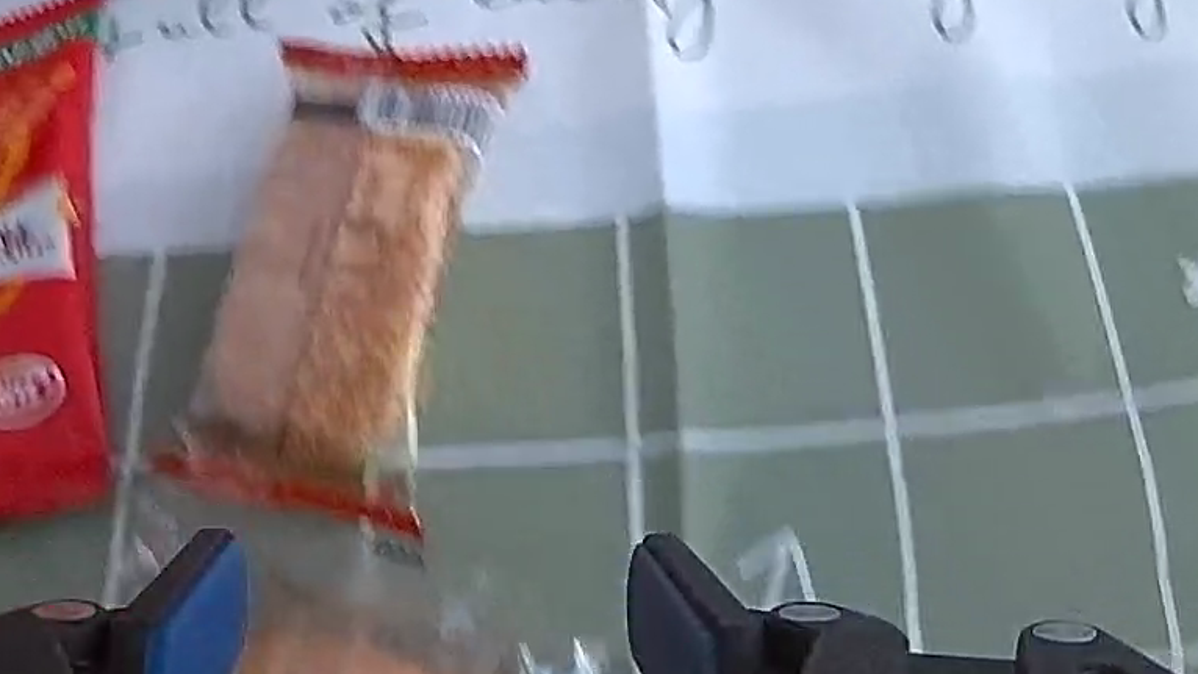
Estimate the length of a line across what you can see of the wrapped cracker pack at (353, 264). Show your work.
Real span ≈ 4.1 cm
Edge pixels: (240, 235), (442, 287)
Apparent span = √((442 − 240)² + (287 − 235)²) = 209 px
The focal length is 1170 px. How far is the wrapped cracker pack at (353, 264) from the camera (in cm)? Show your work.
Depth = focal length × real span / apparent span = 1170 × 4.1 / 209 = 23.0 cm
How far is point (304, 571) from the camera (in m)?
0.207
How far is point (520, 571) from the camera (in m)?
0.200
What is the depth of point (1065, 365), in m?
0.197
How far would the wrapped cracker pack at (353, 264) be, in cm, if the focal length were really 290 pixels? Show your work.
Depth = focal length × real span / apparent span = 290 × 4.1 / 209 = 5.7 cm
